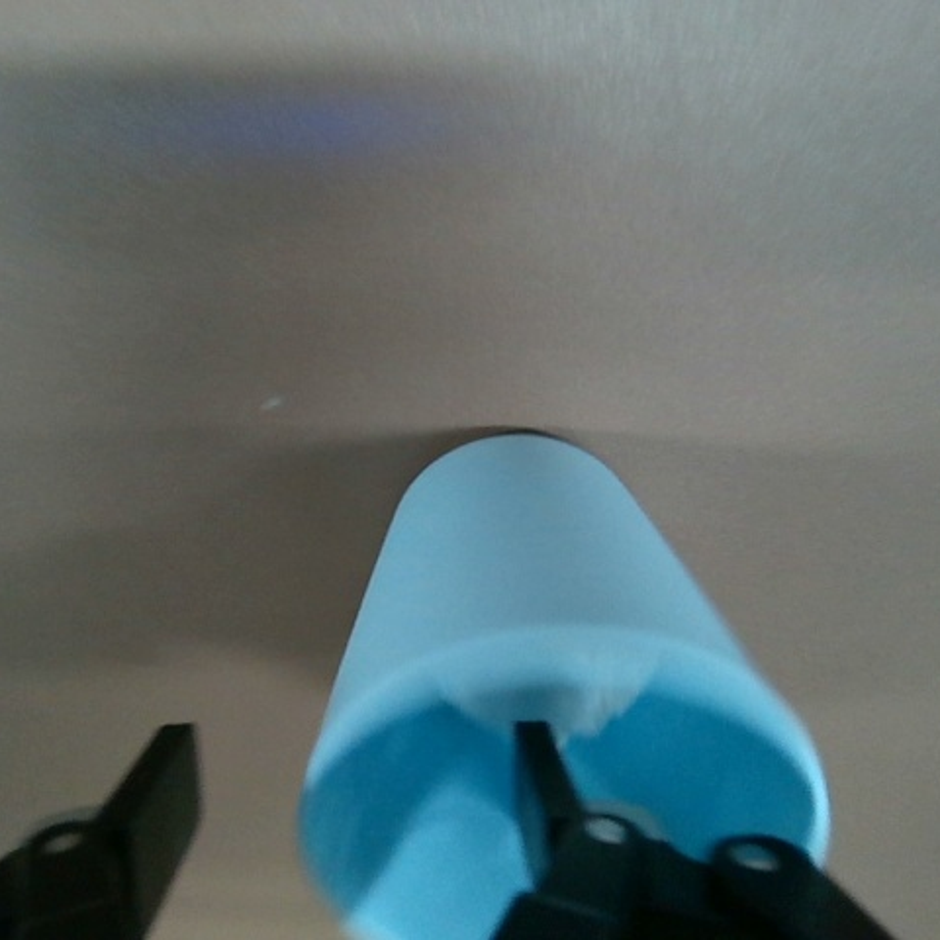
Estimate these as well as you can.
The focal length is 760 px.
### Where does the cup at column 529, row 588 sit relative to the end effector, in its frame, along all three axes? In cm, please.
Right 3.0 centimetres, up 4.7 centimetres, back 4.0 centimetres.

